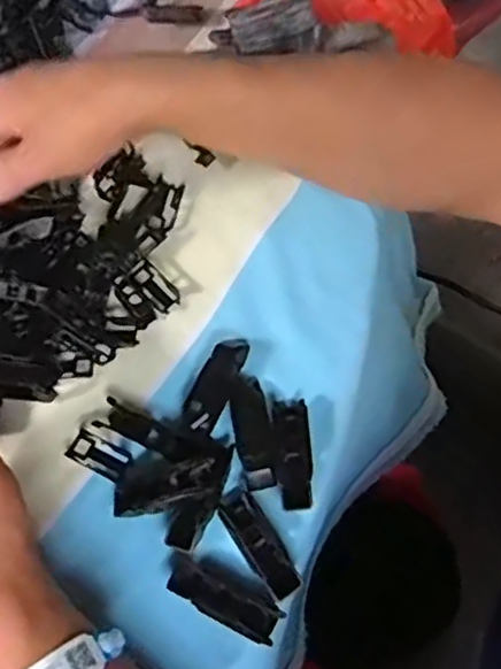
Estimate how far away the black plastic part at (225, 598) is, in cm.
39.0
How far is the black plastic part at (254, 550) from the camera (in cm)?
40.3
